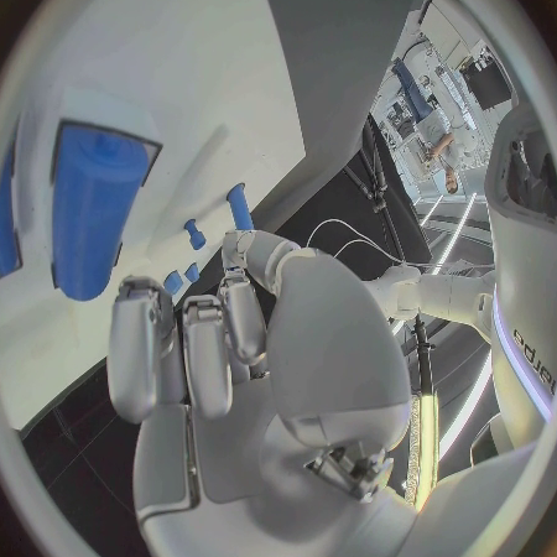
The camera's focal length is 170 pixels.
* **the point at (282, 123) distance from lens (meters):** 0.116
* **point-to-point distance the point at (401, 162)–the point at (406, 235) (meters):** 2.836
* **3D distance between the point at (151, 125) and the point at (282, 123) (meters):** 0.104
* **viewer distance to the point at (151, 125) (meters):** 0.047
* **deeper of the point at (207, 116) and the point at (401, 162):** point at (401, 162)
